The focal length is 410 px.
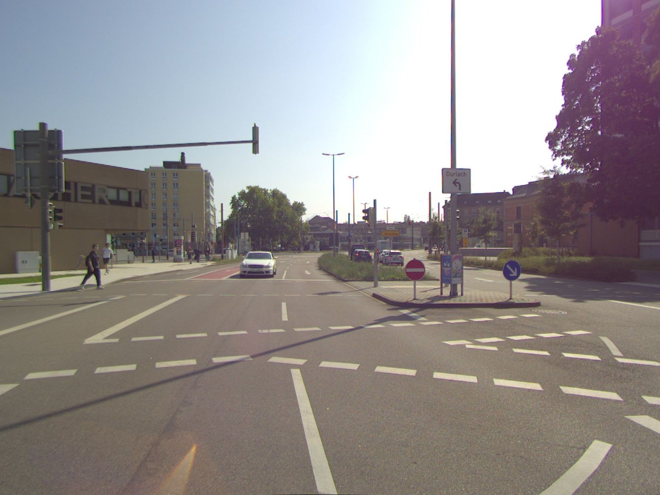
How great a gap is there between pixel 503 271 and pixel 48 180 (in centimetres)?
1674

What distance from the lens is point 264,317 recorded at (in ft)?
28.0

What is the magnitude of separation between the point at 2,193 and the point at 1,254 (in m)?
3.64

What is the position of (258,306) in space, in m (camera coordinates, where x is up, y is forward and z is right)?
(-1.41, 9.97, -1.77)

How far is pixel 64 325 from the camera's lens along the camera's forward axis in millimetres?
7464

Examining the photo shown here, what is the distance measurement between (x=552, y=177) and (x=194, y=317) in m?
26.3

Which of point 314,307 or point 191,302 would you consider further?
point 191,302

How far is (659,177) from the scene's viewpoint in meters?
23.3

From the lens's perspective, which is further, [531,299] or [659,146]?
[659,146]

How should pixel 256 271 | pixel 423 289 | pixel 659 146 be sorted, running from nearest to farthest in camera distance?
pixel 423 289, pixel 256 271, pixel 659 146

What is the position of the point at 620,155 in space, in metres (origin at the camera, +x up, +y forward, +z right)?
(5.25, 24.58, 17.19)

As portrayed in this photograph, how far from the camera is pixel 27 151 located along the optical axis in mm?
15571

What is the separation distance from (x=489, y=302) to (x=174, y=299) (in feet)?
29.1

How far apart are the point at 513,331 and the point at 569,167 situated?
29408 mm

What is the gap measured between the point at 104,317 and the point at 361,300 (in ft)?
21.3

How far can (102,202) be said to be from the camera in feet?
98.3

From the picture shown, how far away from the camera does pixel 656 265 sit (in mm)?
26575

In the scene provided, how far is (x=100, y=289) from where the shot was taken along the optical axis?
14.2 m

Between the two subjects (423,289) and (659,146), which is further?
(659,146)

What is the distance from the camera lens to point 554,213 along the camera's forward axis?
26829 mm

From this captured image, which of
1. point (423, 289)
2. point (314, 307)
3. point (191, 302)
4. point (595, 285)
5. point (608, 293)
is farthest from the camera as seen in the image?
point (595, 285)

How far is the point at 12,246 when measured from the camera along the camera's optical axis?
25.1m

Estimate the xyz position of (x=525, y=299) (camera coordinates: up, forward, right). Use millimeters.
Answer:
(-1380, 11397, 5414)
